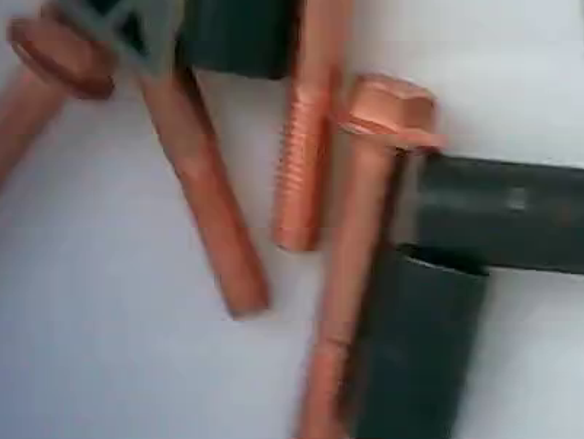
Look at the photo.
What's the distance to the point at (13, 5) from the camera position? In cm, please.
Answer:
about 21.9 centimeters
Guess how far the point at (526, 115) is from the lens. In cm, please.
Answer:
about 22.3 centimeters
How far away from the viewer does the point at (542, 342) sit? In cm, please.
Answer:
about 24.0 centimeters
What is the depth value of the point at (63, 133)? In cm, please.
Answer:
about 22.6 centimeters
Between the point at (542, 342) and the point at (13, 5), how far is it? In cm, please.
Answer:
about 21.5 centimeters
